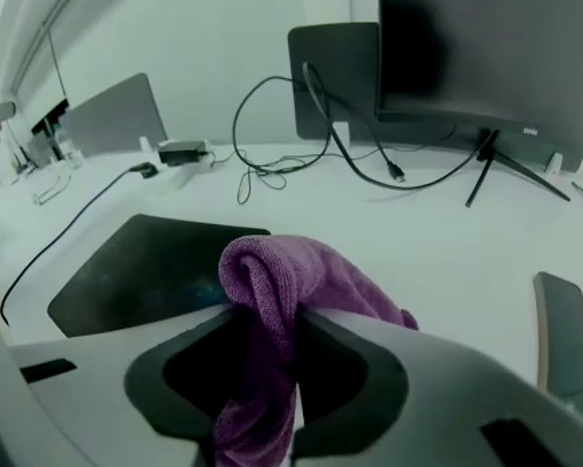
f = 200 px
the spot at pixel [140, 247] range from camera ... 23.4 centimeters
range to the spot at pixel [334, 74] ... 32.2 centimeters
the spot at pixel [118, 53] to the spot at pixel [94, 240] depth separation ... 25.8 centimeters
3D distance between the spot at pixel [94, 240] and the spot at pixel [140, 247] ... 12.7 centimeters
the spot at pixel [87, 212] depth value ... 31.5 centimeters
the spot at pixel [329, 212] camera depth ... 27.6 centimeters
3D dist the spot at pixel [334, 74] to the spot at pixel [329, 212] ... 28.6 centimeters
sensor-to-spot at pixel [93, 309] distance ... 16.6 centimeters
